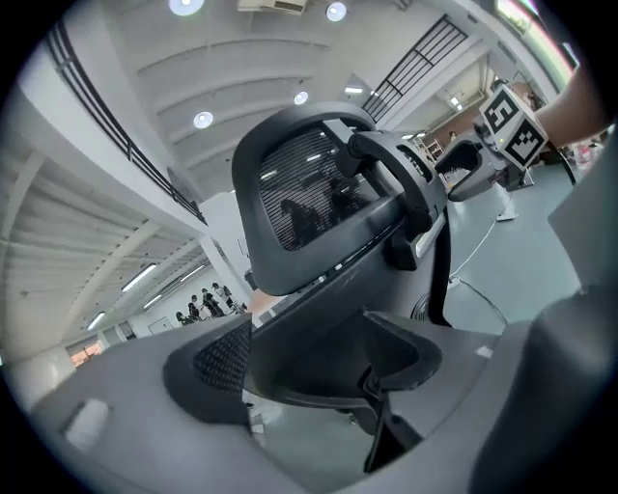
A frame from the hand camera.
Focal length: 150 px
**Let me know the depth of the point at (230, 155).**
521 centimetres

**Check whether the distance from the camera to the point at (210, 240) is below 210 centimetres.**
no

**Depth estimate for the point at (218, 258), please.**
286 centimetres

